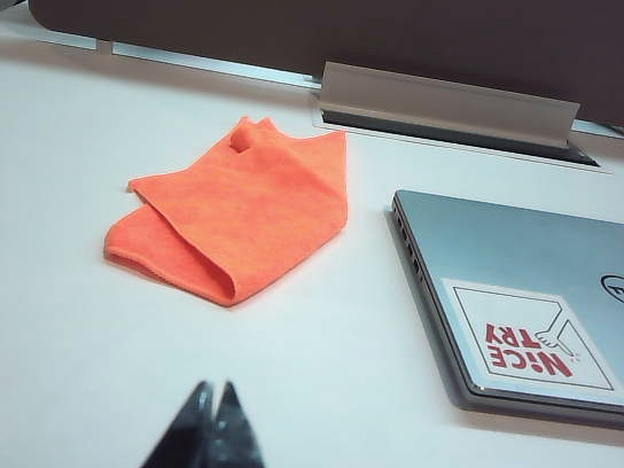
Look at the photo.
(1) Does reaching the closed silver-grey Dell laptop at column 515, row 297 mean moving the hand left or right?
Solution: right
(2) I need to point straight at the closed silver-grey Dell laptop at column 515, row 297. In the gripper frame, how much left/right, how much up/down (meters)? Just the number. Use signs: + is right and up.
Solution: (0.180, -0.161)
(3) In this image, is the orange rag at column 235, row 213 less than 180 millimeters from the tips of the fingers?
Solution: No
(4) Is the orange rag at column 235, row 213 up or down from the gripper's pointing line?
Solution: down
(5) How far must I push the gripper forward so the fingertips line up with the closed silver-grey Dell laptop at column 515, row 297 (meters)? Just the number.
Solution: 0.221
